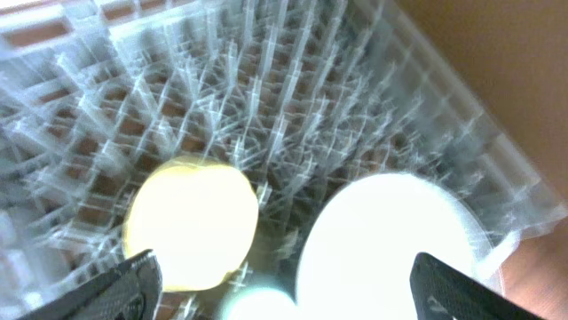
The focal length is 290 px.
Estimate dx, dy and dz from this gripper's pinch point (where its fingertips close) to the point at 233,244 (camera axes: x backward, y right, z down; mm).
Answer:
(-159, -42, 41)

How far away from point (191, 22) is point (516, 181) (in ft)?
1.447

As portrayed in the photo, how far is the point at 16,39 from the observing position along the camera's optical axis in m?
0.296

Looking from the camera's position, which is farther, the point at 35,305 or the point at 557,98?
the point at 557,98

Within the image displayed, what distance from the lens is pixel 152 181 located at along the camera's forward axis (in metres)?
0.243

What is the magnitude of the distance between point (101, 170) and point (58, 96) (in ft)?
0.329

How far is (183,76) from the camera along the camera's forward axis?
0.366 meters

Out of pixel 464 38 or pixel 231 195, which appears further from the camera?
pixel 464 38

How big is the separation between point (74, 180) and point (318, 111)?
0.984 feet

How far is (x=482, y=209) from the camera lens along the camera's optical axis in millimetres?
337

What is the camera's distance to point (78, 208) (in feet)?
1.009

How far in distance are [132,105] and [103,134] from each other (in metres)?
0.048

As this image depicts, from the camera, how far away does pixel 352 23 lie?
42.0 cm

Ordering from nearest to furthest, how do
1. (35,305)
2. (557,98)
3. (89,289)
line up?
(89,289) < (35,305) < (557,98)

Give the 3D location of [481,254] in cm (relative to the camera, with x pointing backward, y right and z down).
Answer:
(-32.9, 23.1, 11.0)

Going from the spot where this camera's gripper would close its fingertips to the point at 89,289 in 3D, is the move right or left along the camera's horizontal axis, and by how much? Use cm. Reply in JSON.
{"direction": "left", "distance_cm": 4.4}

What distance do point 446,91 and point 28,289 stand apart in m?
0.484

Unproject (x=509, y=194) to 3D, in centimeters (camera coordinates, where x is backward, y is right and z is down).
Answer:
(-33.7, 27.0, 4.1)

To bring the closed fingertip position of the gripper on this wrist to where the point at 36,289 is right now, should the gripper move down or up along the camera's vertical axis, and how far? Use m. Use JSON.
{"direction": "down", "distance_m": 0.074}

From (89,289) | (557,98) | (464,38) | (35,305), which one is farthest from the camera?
(464,38)

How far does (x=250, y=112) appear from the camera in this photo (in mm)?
373

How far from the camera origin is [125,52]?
0.346m

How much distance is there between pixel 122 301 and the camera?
0.247 ft

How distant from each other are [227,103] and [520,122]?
36.9 centimetres

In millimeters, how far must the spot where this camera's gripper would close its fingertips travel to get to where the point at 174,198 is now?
160

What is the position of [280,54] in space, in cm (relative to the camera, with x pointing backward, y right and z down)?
(-40.6, -0.1, -14.7)

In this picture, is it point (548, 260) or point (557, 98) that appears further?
point (548, 260)
